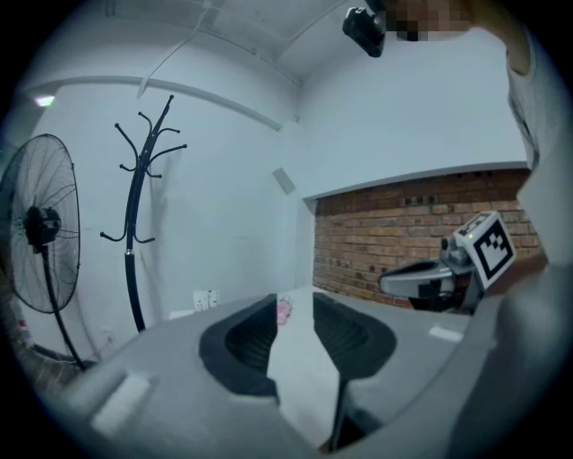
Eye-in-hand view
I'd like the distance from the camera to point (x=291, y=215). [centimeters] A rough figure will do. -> Point (x=291, y=215) is at a depth of 110 cm.
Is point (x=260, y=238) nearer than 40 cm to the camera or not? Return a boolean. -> false
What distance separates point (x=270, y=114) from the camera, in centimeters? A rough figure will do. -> Point (x=270, y=114) has a depth from the camera of 103 cm.
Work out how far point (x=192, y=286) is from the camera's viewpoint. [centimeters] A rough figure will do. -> Point (x=192, y=286) lies at roughly 69 cm from the camera.
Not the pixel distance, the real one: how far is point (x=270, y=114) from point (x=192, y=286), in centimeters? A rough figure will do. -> A straight line from point (x=270, y=114) to point (x=192, y=286) would be 152 cm long.
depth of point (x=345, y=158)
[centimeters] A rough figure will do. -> Relative to the camera, point (x=345, y=158) sits at a depth of 80 cm.
